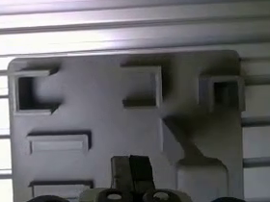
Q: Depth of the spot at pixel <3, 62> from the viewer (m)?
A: Its depth is about 0.353m.
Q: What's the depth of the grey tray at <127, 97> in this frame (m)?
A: Roughly 0.357m from the viewpoint.
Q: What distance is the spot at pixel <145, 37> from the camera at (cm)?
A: Roughly 35.7cm from the viewpoint.
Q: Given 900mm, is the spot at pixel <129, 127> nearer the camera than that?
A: yes
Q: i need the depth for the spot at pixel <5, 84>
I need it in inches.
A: Around 14.0in.
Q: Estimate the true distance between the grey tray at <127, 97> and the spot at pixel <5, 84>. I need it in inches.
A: 4.6in or so.
